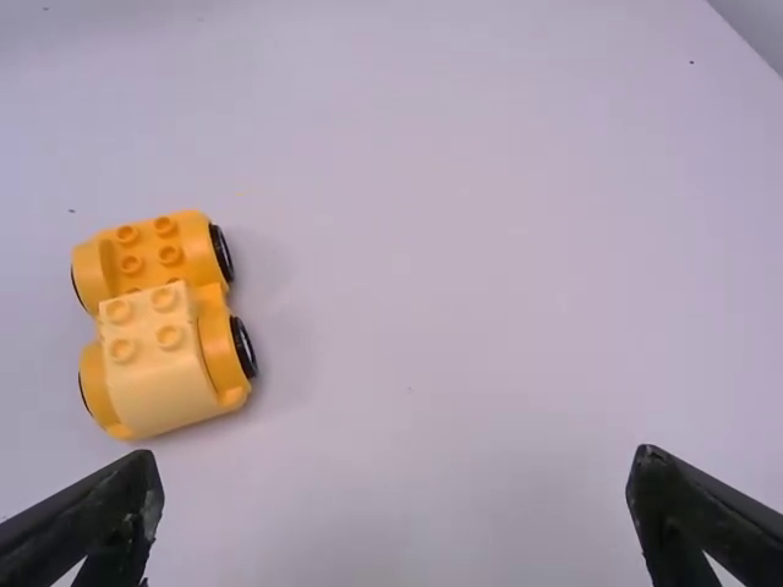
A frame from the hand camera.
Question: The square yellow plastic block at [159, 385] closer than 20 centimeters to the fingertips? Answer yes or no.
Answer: yes

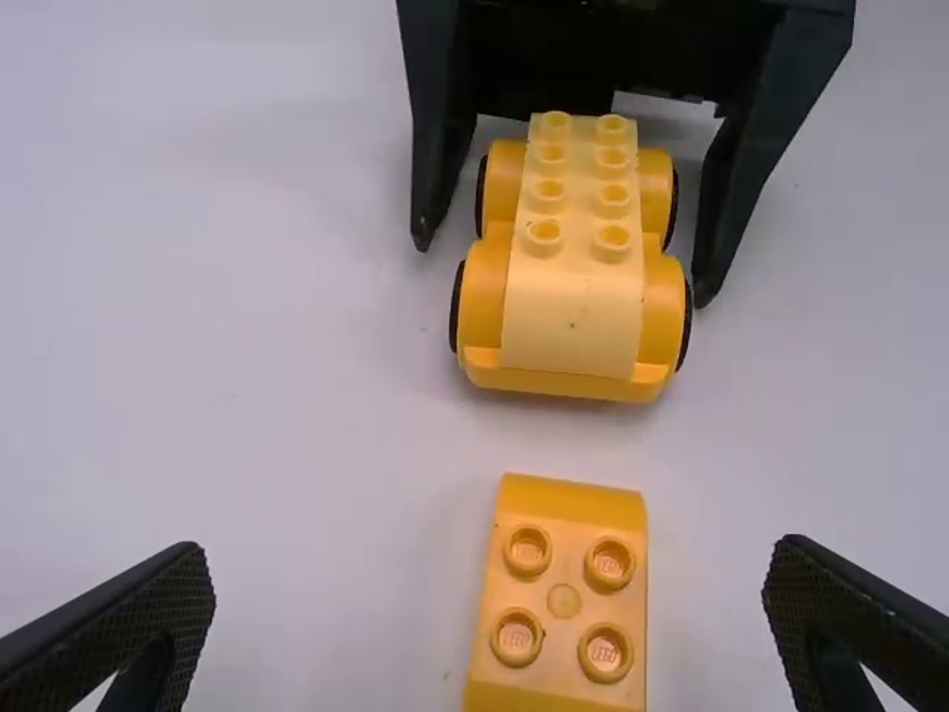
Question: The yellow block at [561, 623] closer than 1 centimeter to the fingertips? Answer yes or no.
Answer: no

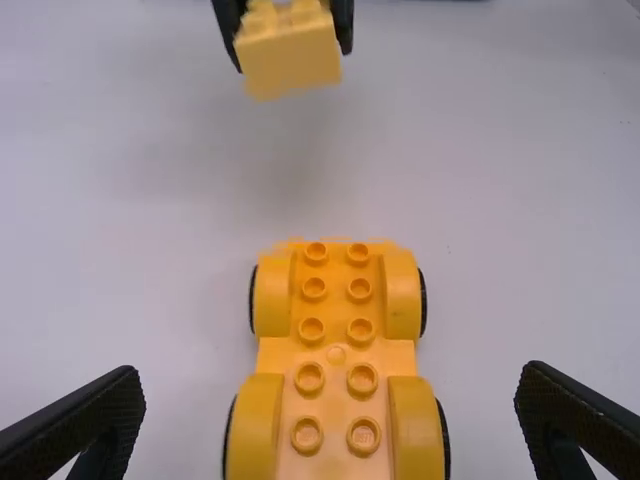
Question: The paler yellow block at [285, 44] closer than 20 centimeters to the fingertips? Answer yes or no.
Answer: yes

